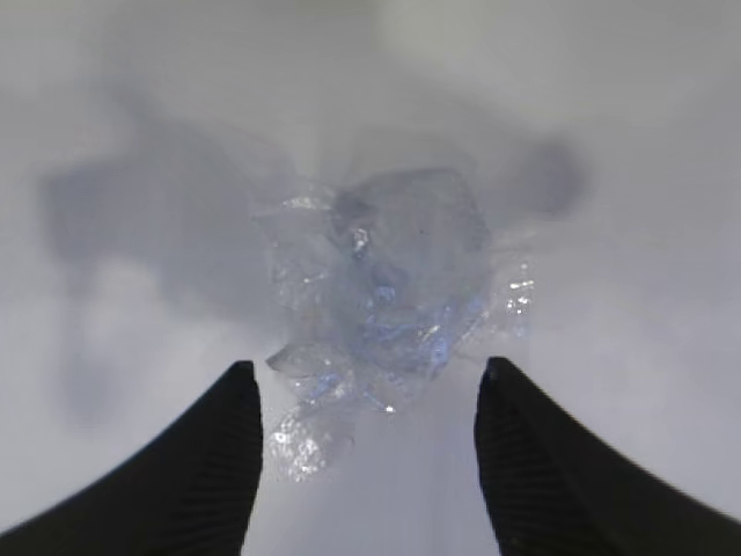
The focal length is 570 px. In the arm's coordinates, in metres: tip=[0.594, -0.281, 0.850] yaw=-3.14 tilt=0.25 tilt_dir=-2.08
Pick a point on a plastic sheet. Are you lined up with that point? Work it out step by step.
Plastic sheet: at (382, 301)
Spot straight below the gripper: (341, 301)
Offset right in the image ≈ 0.013 m
Offset up in the image ≈ -0.001 m
Image right, in the arm's axes = (cos(yaw), sin(yaw)) = (cos(-3.14), sin(-3.14)) = (-1.000, -0.002)
Image up, in the arm's axes = (-sin(yaw), cos(yaw)) = (0.002, -1.000)
Move = offset right * image right + offset up * image up = 0.013 * (-1.000, -0.002) + (-0.001) * (0.002, -1.000) = (-0.013, 0.001) m
Target = tip + move = (0.594, -0.281) + (-0.013, 0.001) = (0.581, -0.280) m
Length of the move = sqrt((-0.013)^2 + 0.001^2) = 0.013 m
Lined up (within 0.02 m)? 0.013 < 0.02, so yes
